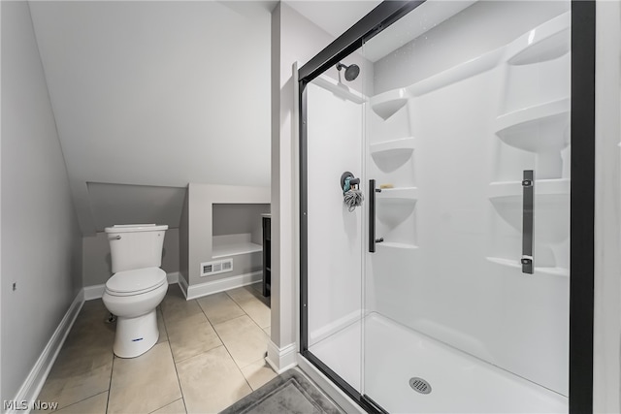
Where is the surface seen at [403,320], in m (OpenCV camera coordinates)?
(0.69, 0.85, 1.67)

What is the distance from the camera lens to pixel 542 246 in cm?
114

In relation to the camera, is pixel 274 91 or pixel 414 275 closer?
pixel 274 91

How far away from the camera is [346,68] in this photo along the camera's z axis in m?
1.45

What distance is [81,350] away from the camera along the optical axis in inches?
58.4

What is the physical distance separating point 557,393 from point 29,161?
2939 mm

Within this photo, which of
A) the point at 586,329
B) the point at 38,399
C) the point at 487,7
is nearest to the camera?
the point at 586,329

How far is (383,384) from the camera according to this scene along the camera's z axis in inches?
46.8

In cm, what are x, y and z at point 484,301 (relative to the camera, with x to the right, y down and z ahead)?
(104, 56, 133)

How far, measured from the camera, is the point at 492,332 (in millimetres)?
1294

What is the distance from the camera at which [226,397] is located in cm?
114

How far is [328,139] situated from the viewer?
1.57m

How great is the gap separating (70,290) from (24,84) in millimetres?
1621

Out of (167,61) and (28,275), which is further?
(167,61)

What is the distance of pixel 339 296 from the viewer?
65.5 inches

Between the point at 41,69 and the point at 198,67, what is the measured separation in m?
0.83

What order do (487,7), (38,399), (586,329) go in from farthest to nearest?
(487,7)
(38,399)
(586,329)

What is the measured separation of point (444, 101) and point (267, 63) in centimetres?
130

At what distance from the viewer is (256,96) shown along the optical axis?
1846 millimetres

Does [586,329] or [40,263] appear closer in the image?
[586,329]

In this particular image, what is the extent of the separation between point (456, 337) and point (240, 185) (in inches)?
93.4

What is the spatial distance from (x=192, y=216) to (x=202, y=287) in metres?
0.76

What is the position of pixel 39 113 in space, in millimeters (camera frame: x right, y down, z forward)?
(-1551, -533, 1275)
